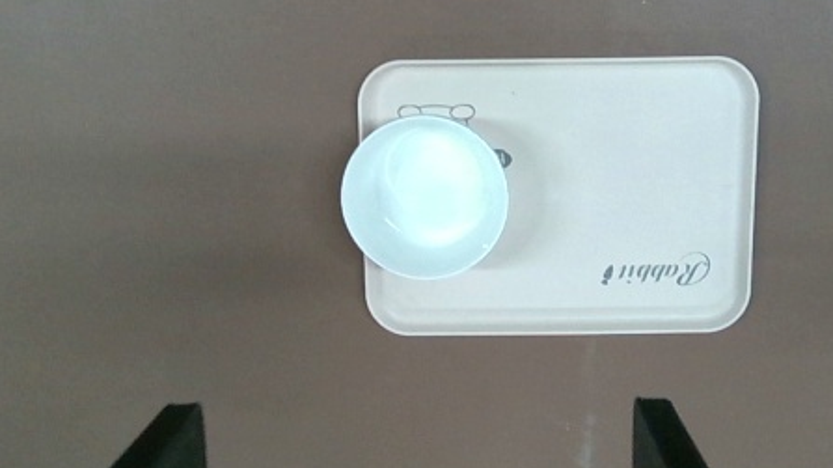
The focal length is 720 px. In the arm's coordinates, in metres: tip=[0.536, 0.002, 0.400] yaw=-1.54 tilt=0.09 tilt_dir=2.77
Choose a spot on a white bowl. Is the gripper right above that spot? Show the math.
White bowl: pixel (422, 179)
Where the gripper would land: (471, 141)
Gap right in the picture ≈ -0.039 m
Gap up in the picture ≈ -0.034 m
Picture right, in the arm's axes = (cos(yaw), sin(yaw)) = (cos(-1.54), sin(-1.54)) = (0.031, -1.000)
Picture up, in the arm's axes = (-sin(yaw), cos(yaw)) = (1.000, 0.031)
Move = gap right * picture right + gap up * picture up = -0.039 * (0.031, -1.000) + (-0.034) * (1.000, 0.031) = (-0.035, 0.038) m
New position = tip + move = (0.536, 0.002) + (-0.035, 0.038) = (0.501, 0.040) m
Length of the move = sqrt((-0.035)^2 + 0.038^2) = 0.052 m
Lined up (within 0.02 m)? 0.052 >= 0.02, so no
